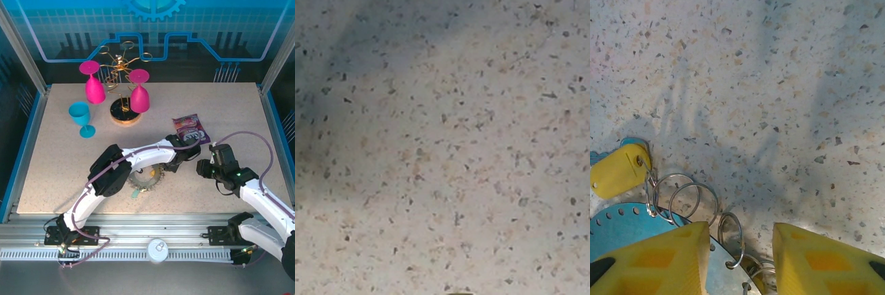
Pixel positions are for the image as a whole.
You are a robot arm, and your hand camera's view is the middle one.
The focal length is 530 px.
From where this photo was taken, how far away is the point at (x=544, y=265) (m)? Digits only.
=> 0.178
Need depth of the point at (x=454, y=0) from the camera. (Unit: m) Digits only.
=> 0.207
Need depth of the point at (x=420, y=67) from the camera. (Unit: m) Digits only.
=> 0.211
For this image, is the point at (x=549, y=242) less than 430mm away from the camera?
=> yes
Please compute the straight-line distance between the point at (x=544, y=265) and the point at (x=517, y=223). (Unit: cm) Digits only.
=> 1.7
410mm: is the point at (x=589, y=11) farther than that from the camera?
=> no
